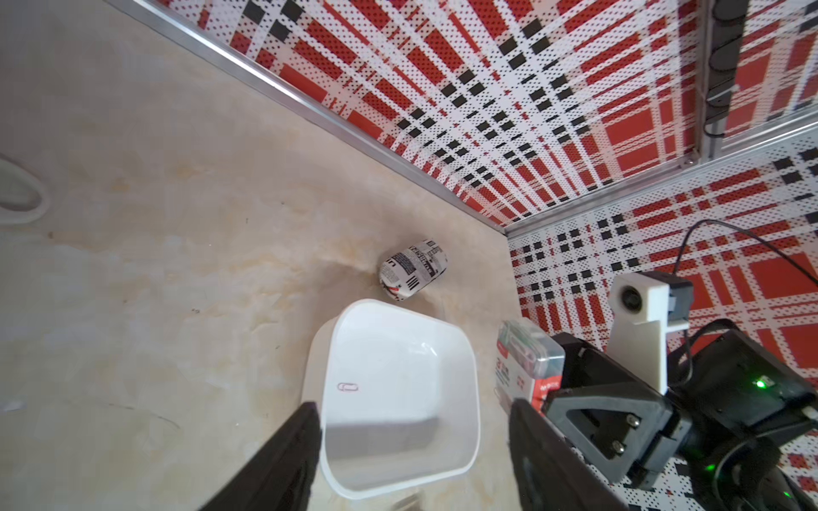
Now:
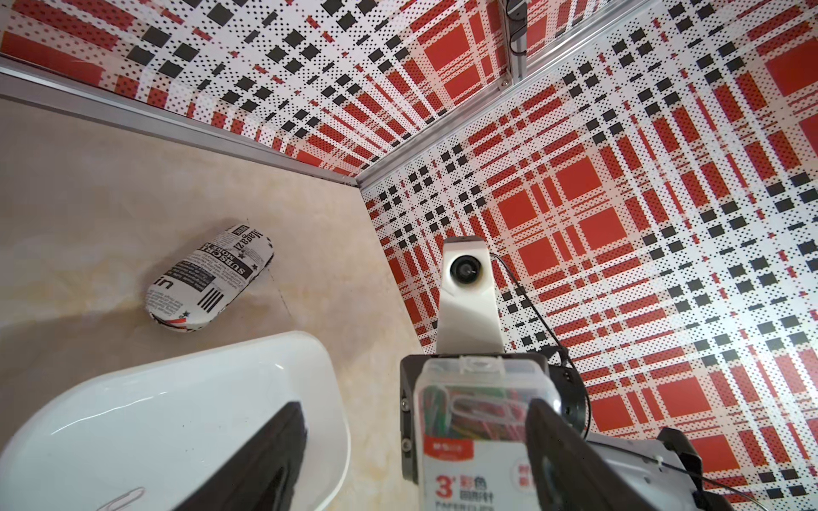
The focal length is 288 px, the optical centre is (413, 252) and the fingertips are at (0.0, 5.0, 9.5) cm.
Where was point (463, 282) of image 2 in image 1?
[630, 308]
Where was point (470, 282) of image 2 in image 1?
[636, 309]
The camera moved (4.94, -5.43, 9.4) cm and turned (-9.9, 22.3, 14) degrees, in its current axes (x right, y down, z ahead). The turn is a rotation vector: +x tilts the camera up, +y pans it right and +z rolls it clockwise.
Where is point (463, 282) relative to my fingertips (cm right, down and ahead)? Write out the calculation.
Same point in image 1: (630, 308)
Lens distortion: small
With the camera's turn undone = (630, 308) rotated by (9.9, -22.3, -14) degrees = (489, 220)
Parallax in y = 220 - 282 = -62 px
Pixels from centre = 220 - 252 = -32 px
Depth = (focal length * move down - pixels from centre * move ahead) / parallax = (288 * (-5.43) - (-32) * 9.4) / (-62) = (-1563.84 - (-300.8)) / (-62) = -1263.04 / (-62) = 20.4 cm
Right of the camera = (x - centre x) * depth / focal length = (463 - 413) * 20.4 / 288 = 3.5 cm
Down from the camera = (y - centre y) * depth / focal length = (282 - 252) * 20.4 / 288 = 2.1 cm
From the fingertips = (right, down, depth) - fingertips = (3.5, 2.1, 20.4) - (0.0, 5.0, 9.5) = (3.5, -2.9, 10.9) cm
Would closing now pinch that exact spot? no
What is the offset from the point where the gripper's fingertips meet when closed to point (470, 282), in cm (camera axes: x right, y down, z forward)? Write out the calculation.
Same point in image 1: (636, 309)
Lens distortion: small
With the camera's turn undone = (636, 309) rotated by (9.9, -22.3, -14) degrees = (493, 220)
Parallax in y = 220 - 282 = -62 px
Pixels from centre = 220 - 252 = -32 px
Depth = (focal length * move down - pixels from centre * move ahead) / parallax = (288 * (-5.43) - (-32) * 9.4) / (-62) = (-1563.84 - (-300.8)) / (-62) = -1263.04 / (-62) = 20.4 cm
Right of the camera = (x - centre x) * depth / focal length = (470 - 413) * 20.4 / 288 = 4.0 cm
Down from the camera = (y - centre y) * depth / focal length = (282 - 252) * 20.4 / 288 = 2.1 cm
From the fingertips = (right, down, depth) - fingertips = (4.0, 2.1, 20.4) - (0.0, 5.0, 9.5) = (4.0, -2.9, 10.9) cm
Would closing now pinch that exact spot? no
